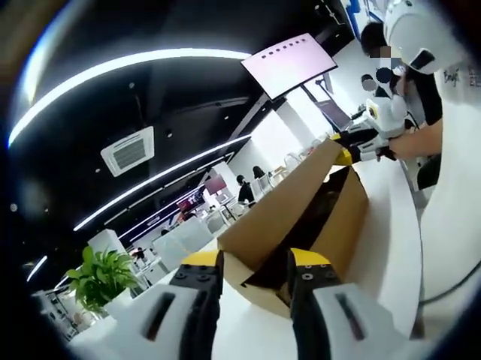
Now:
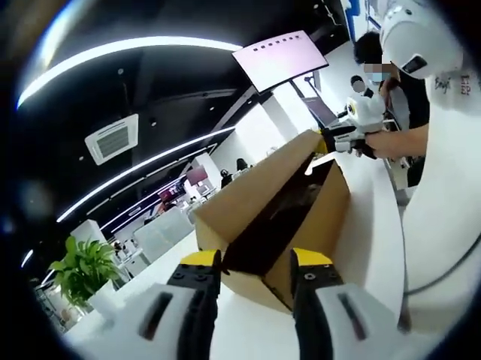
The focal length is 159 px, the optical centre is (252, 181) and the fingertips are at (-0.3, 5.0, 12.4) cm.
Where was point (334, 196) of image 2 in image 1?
[352, 202]
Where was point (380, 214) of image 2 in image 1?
[398, 218]
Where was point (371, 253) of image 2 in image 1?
[388, 261]
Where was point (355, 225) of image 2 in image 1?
[373, 232]
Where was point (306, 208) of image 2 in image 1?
[324, 216]
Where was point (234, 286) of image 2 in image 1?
[249, 296]
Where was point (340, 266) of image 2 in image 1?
[356, 276]
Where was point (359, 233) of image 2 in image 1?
[377, 240]
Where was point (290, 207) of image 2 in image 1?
[308, 216]
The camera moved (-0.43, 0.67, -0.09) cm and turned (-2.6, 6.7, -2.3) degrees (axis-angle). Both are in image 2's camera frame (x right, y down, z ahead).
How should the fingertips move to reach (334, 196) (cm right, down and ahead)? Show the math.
In image 1: (352, 202)
Lens distortion: too large to triangulate
Depth by eye ≈ 25.3 cm
Right of the camera ≈ 14.6 cm
Down from the camera ≈ 2.5 cm
Offset = (right, down, depth) - fingertips = (14.6, 2.5, 25.3) - (-0.3, 5.0, 12.4) = (14.9, -2.5, 12.9) cm
Would the fingertips close on that exact spot? no
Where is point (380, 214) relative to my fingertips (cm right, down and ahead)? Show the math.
In image 1: (398, 218)
Lens distortion: too large to triangulate
Depth by eye ≈ 19.7 cm
Right of the camera ≈ 21.5 cm
Down from the camera ≈ 5.4 cm
Offset = (right, down, depth) - fingertips = (21.5, 5.4, 19.7) - (-0.3, 5.0, 12.4) = (21.8, 0.4, 7.3) cm
Would the fingertips close on that exact spot? no
